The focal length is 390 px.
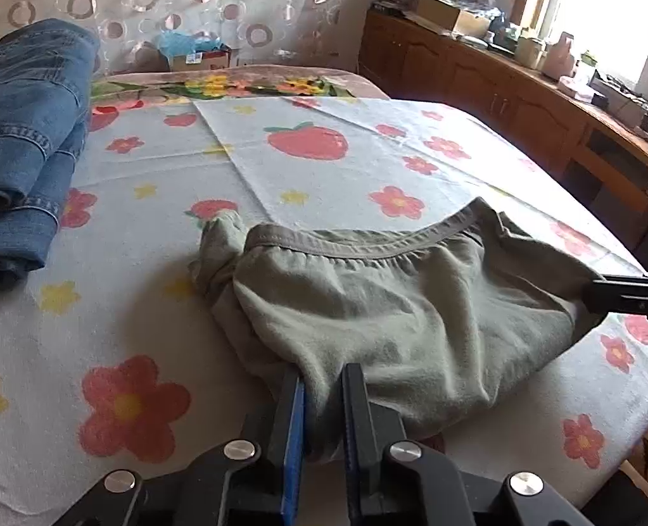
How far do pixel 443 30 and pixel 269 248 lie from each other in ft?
6.37

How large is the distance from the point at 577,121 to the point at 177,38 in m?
1.81

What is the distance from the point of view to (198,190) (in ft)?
0.90

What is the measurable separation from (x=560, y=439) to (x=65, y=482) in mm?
237

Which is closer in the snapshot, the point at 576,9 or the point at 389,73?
the point at 576,9

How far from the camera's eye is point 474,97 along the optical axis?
5.146 ft

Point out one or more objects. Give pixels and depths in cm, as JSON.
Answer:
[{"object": "flowered bed sheet", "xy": [19, 363], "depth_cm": 14.6}, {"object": "low wooden cabinet", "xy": [526, 97], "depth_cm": 132.3}, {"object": "small box", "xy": [197, 59], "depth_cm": 160.9}]

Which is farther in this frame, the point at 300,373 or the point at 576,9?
the point at 576,9

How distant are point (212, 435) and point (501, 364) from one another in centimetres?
12.8

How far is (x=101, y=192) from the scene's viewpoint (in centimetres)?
25.6

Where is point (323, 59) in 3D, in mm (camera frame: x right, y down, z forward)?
(-5, -1203, 2102)

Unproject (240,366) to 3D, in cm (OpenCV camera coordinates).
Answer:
(-3.9, 4.8, 17.6)

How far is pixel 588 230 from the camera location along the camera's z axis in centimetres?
35.0

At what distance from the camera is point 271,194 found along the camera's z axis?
11.23 inches

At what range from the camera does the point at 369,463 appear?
7.0 centimetres

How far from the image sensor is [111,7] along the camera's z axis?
1.38 metres

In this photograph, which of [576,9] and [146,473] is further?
[576,9]

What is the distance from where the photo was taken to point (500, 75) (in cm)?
140.4
